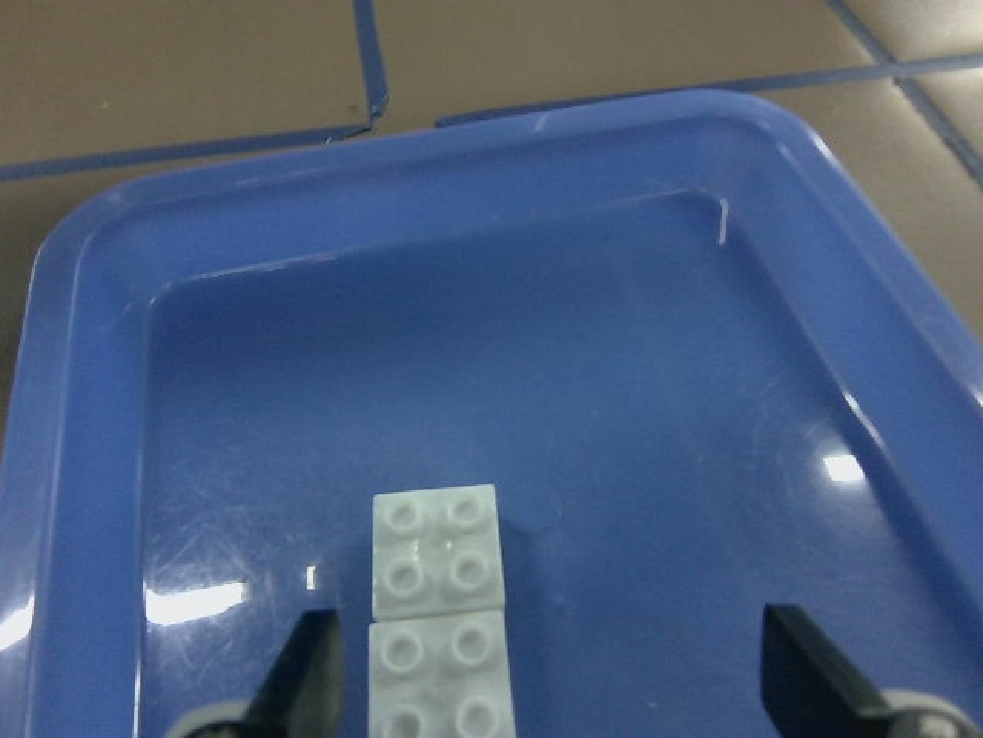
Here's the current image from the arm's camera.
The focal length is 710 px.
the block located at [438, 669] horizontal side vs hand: left
